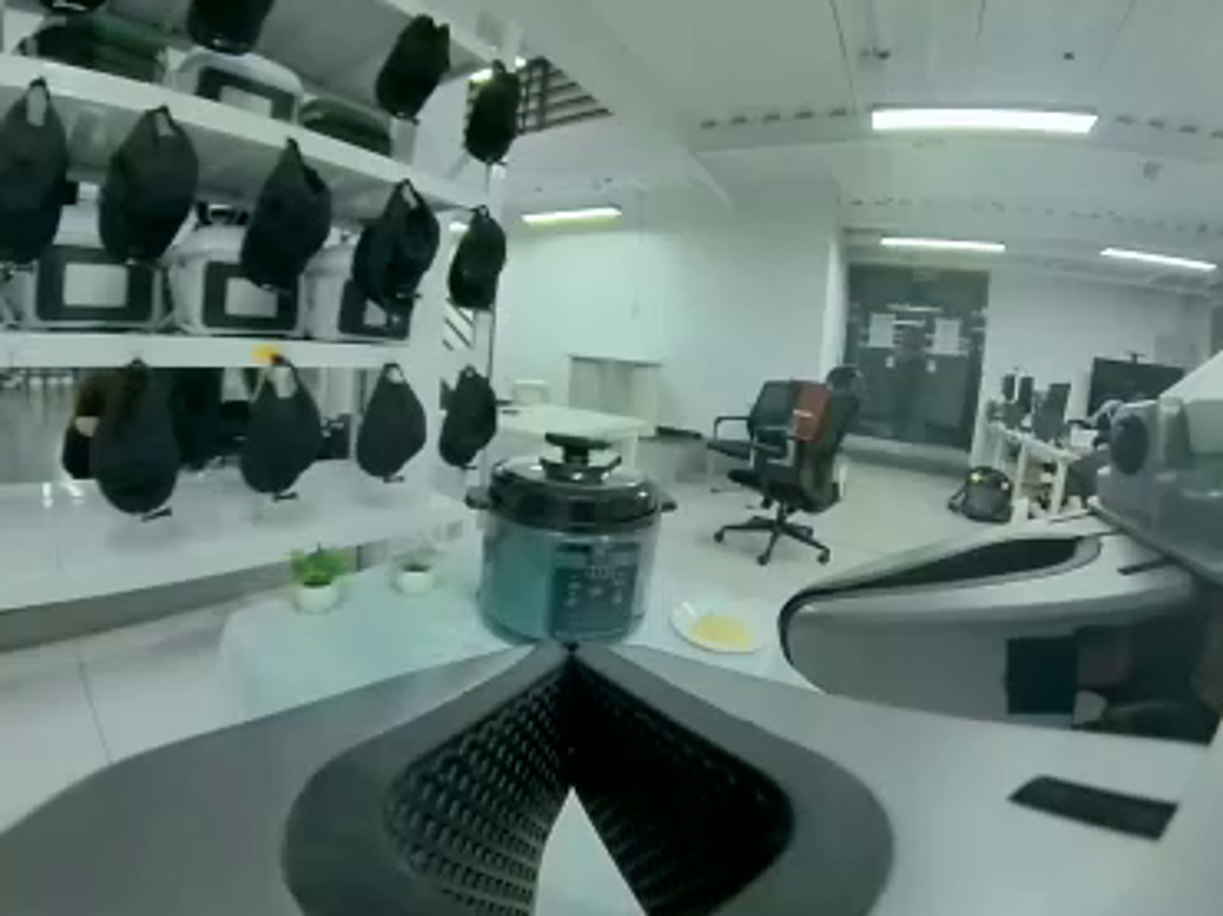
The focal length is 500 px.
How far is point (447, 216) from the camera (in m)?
1.377
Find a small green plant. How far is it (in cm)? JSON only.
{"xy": [315, 570], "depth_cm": 64.6}
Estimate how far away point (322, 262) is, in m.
1.183
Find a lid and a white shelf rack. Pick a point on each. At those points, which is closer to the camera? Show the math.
Lid: at (556, 494), depth ~ 61.8 cm
White shelf rack: at (338, 18), depth ~ 101.4 cm
Comparison: 61.8 < 101.4
Closer: lid
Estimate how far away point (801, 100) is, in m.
2.881
